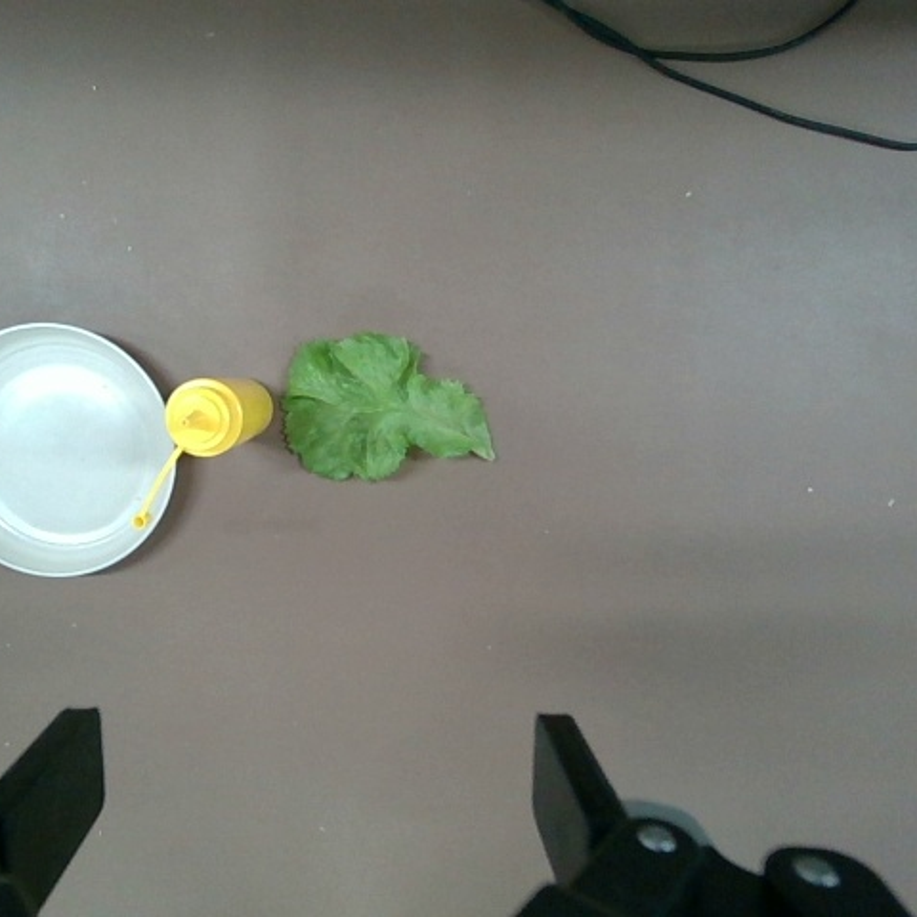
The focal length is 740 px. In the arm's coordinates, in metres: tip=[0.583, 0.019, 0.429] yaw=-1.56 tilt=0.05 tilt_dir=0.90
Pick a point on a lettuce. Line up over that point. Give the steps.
Lettuce: pixel (381, 405)
Where the gripper would land: (376, 491)
Gap right in the picture ~ 0.005 m
Gap up in the picture ~ 0.068 m
Picture right, in the arm's axes = (cos(yaw), sin(yaw)) = (cos(-1.56), sin(-1.56)) = (0.011, -1.000)
Picture up, in the arm's axes = (-sin(yaw), cos(yaw)) = (1.000, 0.011)
Move = gap right * picture right + gap up * picture up = 0.005 * (0.011, -1.000) + 0.068 * (1.000, 0.011) = (0.068, -0.004) m
New position = tip + move = (0.583, 0.019) + (0.068, -0.004) = (0.651, 0.015) m
Length of the move = sqrt(0.068**2 + (-0.004)**2) = 0.068 m
Lined up to begin with (within 0.02 m)? 0.068 >= 0.02, so no
